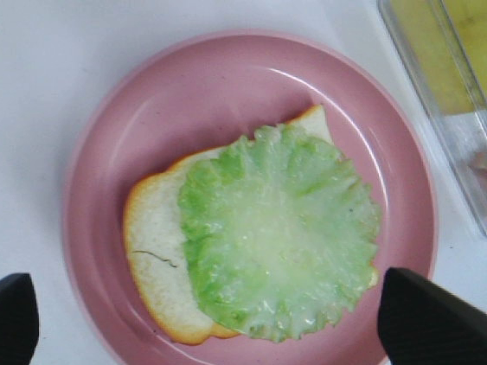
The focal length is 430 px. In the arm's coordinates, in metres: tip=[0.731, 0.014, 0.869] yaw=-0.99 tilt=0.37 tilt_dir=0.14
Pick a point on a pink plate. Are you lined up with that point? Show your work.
Pink plate: at (205, 91)
Where the gripper would land: (170, 241)
Error right in the image ≈ 0.020 m
Error up in the image ≈ 0.084 m
Image right, in the arm's axes = (cos(yaw), sin(yaw)) = (cos(-0.99), sin(-0.99)) = (0.549, -0.836)
Image up, in the arm's axes = (-sin(yaw), cos(yaw)) = (0.836, 0.549)
Move = error right × image right + error up × image up = 0.020 × (0.549, -0.836) + 0.084 × (0.836, 0.549) = (0.081, 0.029) m
New position = tip + move = (0.731, 0.014) + (0.081, 0.029) = (0.812, 0.043) m
Distance to move = √(0.081² + 0.029²) = 0.086 m
Lined up (within 0.02 m)? 0.086 ≥ 0.02, so no
